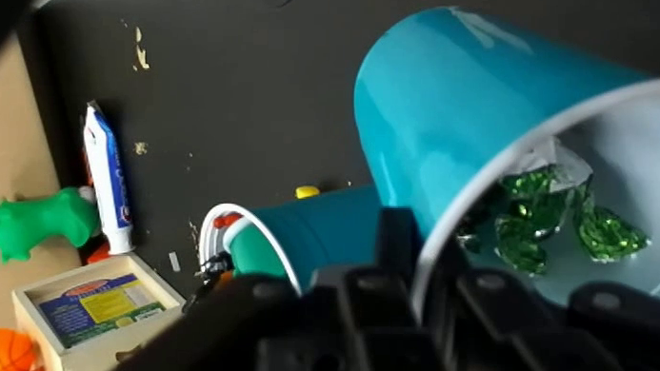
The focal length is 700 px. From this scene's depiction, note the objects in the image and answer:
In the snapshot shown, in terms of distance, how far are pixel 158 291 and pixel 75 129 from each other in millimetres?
242

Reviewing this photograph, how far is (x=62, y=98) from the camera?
0.840m

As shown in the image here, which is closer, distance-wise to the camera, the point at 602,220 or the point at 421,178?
the point at 421,178

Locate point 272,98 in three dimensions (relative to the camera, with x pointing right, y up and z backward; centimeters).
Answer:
(-4.2, 6.3, -50.0)

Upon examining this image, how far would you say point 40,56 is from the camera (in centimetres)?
82.8

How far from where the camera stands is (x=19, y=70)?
31.91 inches

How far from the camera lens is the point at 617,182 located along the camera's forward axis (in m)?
0.203

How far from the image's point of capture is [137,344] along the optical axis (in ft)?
2.257

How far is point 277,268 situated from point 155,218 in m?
0.411

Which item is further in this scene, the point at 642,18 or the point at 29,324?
the point at 29,324

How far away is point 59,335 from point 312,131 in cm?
36.5

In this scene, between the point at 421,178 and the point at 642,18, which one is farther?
the point at 642,18

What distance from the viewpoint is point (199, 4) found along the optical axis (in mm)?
542

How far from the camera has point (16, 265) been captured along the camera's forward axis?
2.750ft

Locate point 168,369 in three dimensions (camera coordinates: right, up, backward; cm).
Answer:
(-2.4, -2.7, -10.1)

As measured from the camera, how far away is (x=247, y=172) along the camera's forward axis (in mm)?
552

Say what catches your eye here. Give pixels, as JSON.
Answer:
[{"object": "whitish scrap", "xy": [569, 166]}]

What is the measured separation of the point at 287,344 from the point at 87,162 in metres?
0.754
